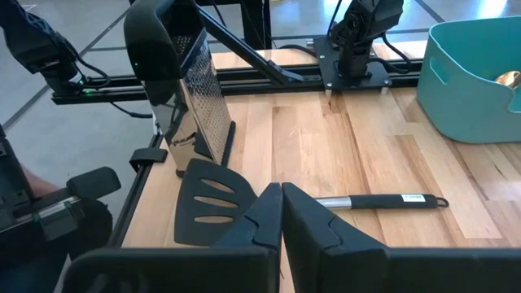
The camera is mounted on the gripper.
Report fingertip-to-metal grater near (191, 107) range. About 23.5 cm.
